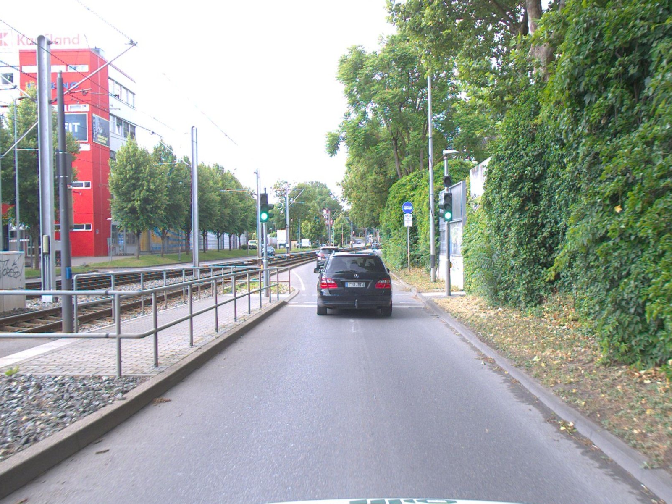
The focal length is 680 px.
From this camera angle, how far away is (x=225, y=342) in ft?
34.4

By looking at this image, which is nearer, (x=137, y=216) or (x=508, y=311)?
(x=508, y=311)

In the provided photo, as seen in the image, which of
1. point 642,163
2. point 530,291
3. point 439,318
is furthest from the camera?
point 439,318

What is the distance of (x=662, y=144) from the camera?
594cm

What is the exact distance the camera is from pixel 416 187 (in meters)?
36.4

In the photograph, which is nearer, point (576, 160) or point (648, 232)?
point (648, 232)

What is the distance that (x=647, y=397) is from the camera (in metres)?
6.13

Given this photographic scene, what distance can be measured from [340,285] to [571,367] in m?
7.48

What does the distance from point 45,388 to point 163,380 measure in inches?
45.3

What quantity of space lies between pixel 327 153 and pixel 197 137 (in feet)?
47.5

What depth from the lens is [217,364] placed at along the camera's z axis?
30.6 feet

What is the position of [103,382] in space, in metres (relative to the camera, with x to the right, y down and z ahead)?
(-2.53, 1.35, 7.52)

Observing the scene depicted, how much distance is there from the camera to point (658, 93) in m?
6.15

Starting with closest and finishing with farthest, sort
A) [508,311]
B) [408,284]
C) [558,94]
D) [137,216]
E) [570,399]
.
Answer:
[570,399]
[558,94]
[508,311]
[408,284]
[137,216]

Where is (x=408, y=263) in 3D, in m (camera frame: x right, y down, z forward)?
(4.08, 0.61, 38.27)

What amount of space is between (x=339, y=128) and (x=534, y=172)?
117ft

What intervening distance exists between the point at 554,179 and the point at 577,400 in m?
6.76

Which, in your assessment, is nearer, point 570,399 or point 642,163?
point 642,163

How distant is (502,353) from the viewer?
9.67 meters

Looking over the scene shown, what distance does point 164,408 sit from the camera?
6.75 m

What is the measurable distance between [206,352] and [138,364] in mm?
1234

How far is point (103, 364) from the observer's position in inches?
329

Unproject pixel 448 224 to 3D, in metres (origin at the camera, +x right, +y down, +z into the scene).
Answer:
(4.43, -1.02, 26.41)
